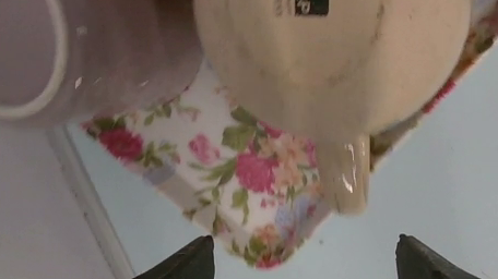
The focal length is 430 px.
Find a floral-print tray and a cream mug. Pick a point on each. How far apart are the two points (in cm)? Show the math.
Floral-print tray: pixel (239, 177), depth: about 25.2 cm
Cream mug: pixel (332, 32), depth: about 12.6 cm
Offset in the image plane: about 6.2 cm
Depth offset = 25.2 - 12.6 = 12.6 cm
Total distance = sqrt(offset in the image plane^2 + depth offset^2) = sqrt(6.2^2 + 12.6^2) = 14.0 cm
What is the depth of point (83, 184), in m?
0.305
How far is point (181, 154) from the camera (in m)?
0.256
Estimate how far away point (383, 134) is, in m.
0.220
